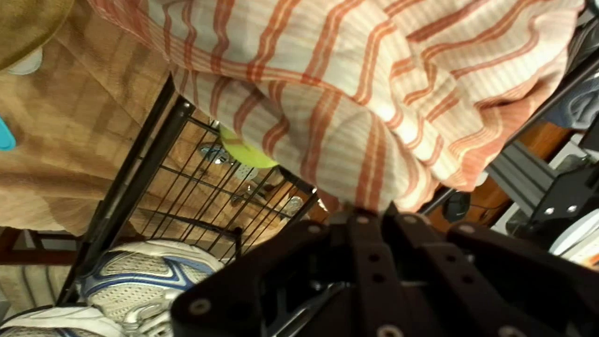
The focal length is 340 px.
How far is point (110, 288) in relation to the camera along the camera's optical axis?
29.4 centimetres

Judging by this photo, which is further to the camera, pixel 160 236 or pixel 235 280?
pixel 160 236

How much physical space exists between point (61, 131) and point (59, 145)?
30 millimetres

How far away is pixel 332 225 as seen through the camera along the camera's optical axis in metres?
0.133

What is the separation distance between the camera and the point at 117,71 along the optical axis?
1.755ft

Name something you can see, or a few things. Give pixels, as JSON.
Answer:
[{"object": "cloth", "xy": [309, 93]}]

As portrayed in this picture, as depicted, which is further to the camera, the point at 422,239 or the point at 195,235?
the point at 195,235

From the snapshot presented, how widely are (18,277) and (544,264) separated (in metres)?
1.547

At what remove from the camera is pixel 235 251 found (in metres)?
0.749

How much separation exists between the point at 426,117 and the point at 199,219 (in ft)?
2.124

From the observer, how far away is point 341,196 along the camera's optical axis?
14.3 centimetres

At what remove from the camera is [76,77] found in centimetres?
53.5

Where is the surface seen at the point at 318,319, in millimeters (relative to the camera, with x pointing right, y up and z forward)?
(4, -37, 84)

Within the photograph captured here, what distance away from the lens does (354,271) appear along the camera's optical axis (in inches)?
3.64

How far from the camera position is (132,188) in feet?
1.008

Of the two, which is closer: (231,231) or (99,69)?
(99,69)

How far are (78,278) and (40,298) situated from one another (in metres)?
1.298

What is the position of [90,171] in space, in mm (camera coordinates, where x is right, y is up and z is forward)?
(-388, -3, 629)
